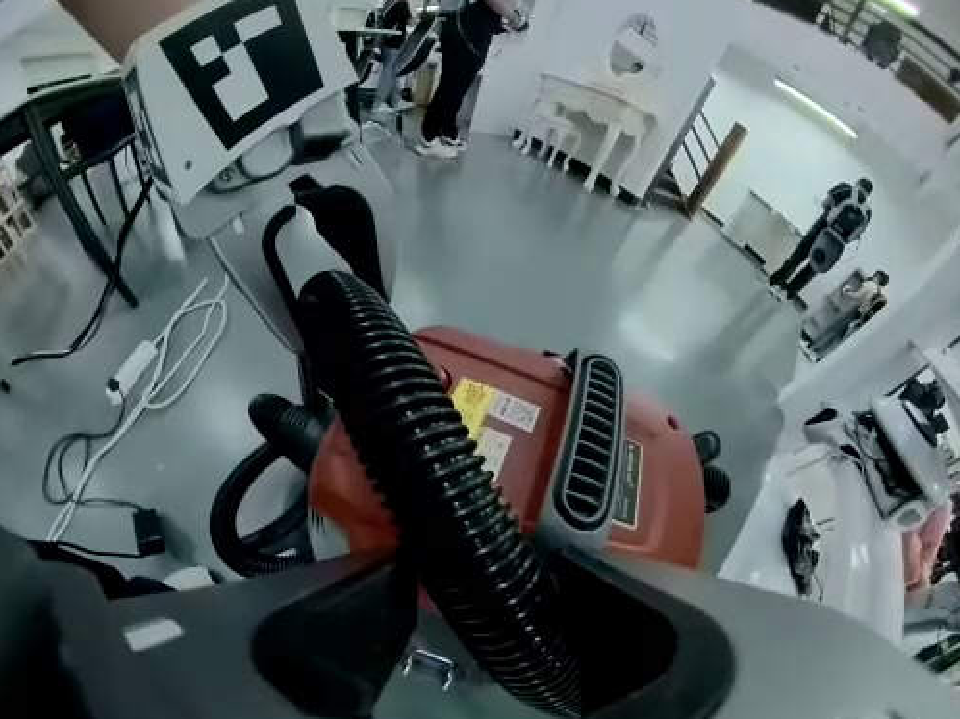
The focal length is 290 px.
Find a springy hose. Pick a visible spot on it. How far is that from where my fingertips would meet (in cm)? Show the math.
Where the fingertips would meet: pixel (470, 538), depth: about 10.7 cm
Springy hose: pixel (478, 566), depth: about 8.7 cm
Forward = object depth - fingertip depth = 8.7 - 10.7 = -2.0 cm
Right of the fingertips: about 0.4 cm
Down from the fingertips: about 0.0 cm
Straight-line distance = sqrt(forward^2 + right^2 + down^2) = sqrt((-2.0)^2 + 0.4^2 + 0.0^2) = 2.0 cm
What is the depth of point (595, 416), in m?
0.141
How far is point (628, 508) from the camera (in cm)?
15.9
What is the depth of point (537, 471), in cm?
16.3
